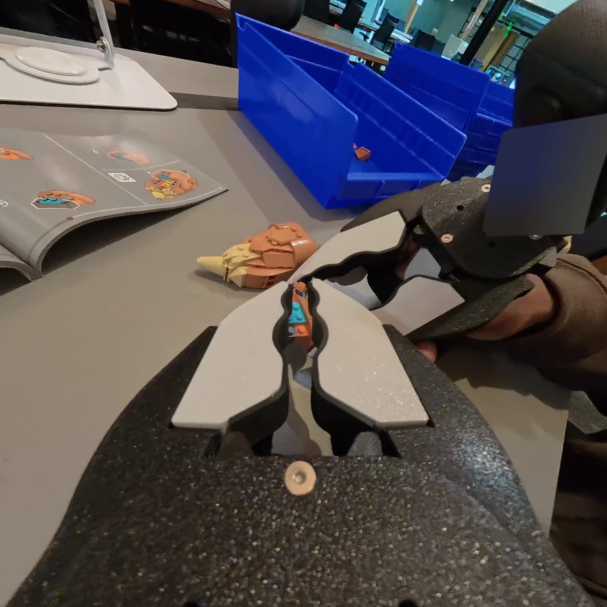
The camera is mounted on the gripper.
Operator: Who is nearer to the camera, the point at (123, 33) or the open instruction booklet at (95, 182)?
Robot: open instruction booklet at (95, 182)
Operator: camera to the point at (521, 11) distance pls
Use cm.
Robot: 445.4
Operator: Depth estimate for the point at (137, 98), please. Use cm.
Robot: 32.5
